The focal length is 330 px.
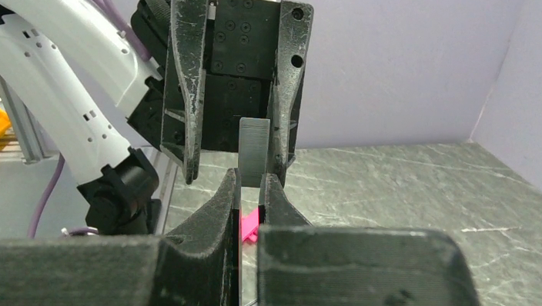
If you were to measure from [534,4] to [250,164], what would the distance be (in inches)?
31.16

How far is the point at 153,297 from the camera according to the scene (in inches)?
1.31

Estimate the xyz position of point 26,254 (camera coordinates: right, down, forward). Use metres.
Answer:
(-0.024, 0.010, 0.033)

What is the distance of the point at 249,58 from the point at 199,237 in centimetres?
15.7

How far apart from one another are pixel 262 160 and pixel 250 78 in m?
0.091

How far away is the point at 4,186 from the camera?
62.1cm

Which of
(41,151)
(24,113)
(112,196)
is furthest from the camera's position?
(41,151)

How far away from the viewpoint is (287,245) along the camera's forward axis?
0.034m

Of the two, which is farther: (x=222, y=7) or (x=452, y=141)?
(x=452, y=141)

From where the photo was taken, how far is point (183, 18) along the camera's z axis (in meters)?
0.189

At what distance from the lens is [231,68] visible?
0.213 meters

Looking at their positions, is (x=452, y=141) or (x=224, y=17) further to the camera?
(x=452, y=141)

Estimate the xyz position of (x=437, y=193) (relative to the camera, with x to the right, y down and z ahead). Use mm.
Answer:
(314, 76, 632)

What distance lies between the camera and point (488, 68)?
746mm

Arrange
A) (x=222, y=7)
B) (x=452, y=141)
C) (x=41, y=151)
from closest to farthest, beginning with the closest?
(x=222, y=7)
(x=41, y=151)
(x=452, y=141)

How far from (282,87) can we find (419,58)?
2.095ft

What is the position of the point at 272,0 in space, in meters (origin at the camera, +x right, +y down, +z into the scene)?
(0.001, -0.106, 0.226)

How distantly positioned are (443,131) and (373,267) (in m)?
0.892

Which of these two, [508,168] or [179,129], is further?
[508,168]

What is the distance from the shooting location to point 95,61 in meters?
0.314

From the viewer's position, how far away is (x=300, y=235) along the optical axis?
0.112 ft

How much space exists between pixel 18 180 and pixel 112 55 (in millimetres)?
491

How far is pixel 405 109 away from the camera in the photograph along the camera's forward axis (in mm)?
771
